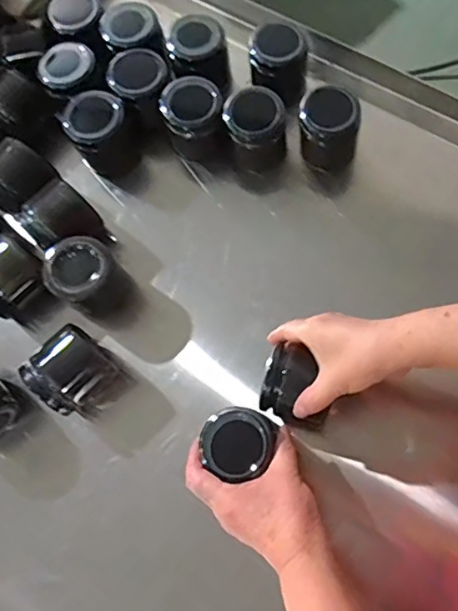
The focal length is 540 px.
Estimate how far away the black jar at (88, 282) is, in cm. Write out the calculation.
Opposite edges: (43, 281), (132, 282)
Physical size: about 9.1 cm
Apparent size = sqrt((132 - 43)^2 + (282 - 281)^2) = 89 px
Distance from the camera = focal length * physical size / apparent size = 540 * 9.1 / 89 = 55.2 cm
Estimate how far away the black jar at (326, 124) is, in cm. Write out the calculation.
Opposite edges: (329, 85), (329, 174)
Physical size: about 10.0 cm
Apparent size = 174 - 85 = 89 px
Distance from the camera = focal length * physical size / apparent size = 540 * 10.0 / 89 = 60.7 cm
